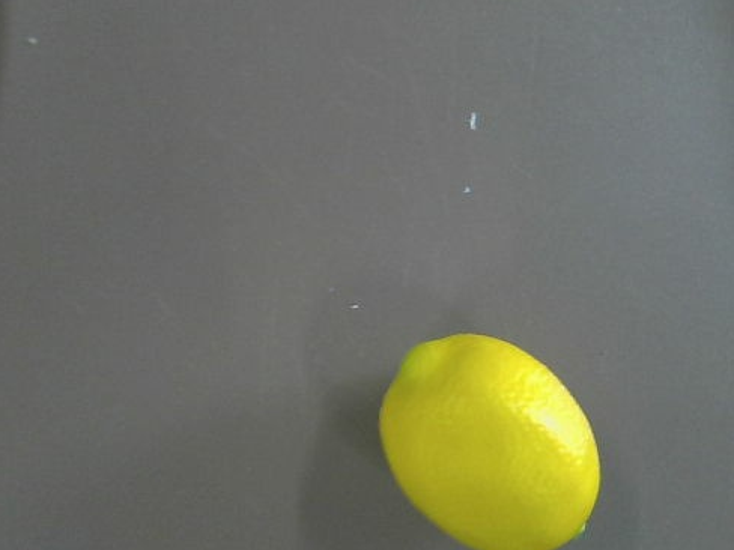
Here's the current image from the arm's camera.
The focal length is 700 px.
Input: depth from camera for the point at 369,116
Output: Roughly 29.1 centimeters from the viewpoint.
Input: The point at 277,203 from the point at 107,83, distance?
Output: My estimate is 8.0 centimeters.
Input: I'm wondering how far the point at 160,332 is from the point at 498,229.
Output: 14.3 centimeters
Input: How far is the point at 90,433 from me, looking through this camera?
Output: The depth is 27.0 centimeters.
